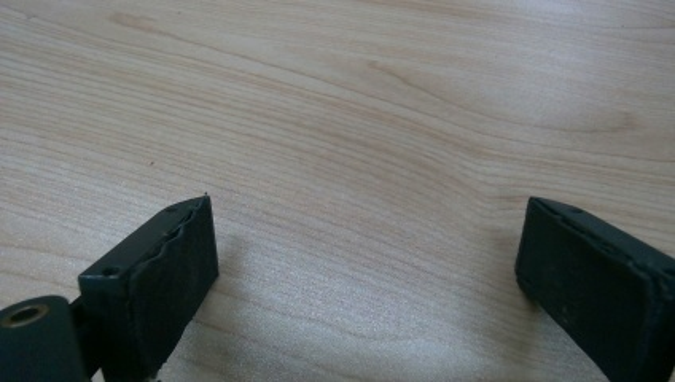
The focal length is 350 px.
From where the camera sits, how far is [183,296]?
0.234 feet

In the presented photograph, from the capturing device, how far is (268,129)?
123 millimetres

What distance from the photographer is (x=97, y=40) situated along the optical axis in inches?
5.75

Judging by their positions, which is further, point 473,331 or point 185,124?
point 185,124

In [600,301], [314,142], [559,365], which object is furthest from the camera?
[314,142]

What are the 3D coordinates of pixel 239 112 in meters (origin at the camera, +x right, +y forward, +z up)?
(-0.036, 0.127, 0.029)

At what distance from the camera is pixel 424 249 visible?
4.03 inches

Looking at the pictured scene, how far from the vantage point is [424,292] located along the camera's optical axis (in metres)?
0.10

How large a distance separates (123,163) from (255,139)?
45 mm

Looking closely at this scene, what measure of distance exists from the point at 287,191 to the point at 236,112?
3.9 centimetres

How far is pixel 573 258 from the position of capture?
0.07 meters

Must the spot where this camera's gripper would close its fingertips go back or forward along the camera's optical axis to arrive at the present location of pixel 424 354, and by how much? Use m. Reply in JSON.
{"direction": "back", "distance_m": 0.023}

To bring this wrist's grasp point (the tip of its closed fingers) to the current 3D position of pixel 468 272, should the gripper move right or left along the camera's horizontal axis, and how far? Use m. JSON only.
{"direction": "right", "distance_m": 0.029}

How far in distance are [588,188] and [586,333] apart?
0.06 metres

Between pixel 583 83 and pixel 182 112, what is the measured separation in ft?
0.50

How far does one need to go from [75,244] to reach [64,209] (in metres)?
0.01

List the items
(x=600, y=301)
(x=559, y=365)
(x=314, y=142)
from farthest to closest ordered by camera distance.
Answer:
1. (x=314, y=142)
2. (x=559, y=365)
3. (x=600, y=301)

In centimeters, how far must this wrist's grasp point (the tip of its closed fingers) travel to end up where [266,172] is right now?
3.4

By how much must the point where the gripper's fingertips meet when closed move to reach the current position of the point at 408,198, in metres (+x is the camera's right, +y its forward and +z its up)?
(0.014, -0.002, 0.004)

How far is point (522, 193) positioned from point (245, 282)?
0.296 ft

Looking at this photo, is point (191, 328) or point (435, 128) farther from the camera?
point (435, 128)

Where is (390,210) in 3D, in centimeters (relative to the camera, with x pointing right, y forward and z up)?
(1.7, 10.8, -0.6)

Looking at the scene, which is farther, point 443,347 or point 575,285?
point 443,347

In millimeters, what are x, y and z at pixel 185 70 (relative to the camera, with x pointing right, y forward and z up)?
(-60, 137, 48)

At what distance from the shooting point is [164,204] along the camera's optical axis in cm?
10.9

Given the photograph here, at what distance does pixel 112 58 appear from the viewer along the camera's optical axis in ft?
0.46

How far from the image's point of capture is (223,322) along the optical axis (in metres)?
0.09
